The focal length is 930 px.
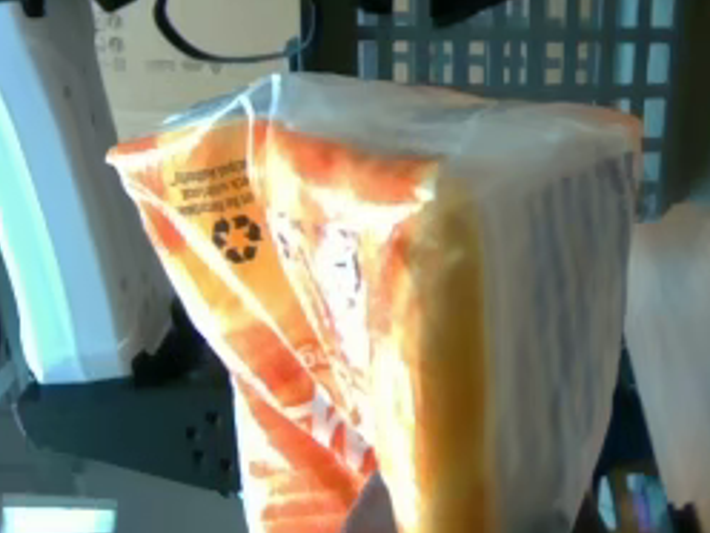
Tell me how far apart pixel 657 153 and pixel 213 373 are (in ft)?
1.046

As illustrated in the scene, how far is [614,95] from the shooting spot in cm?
57.1

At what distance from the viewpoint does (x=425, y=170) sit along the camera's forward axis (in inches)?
2.65

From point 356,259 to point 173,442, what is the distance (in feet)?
1.329

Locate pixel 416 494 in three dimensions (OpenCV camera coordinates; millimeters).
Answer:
(5, 17, 70)

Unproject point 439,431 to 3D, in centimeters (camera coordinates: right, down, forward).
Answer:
(0.6, 1.2, 6.7)

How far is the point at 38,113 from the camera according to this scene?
399 millimetres

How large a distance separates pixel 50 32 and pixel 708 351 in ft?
1.427

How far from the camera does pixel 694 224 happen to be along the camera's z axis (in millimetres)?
636

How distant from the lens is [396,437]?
69 millimetres

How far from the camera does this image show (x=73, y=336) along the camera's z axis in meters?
0.448

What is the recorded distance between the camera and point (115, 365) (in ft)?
1.476

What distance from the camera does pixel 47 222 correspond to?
1.392 ft

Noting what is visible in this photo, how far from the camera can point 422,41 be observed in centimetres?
55.7

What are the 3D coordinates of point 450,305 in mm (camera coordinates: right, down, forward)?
(7, 3, 66)
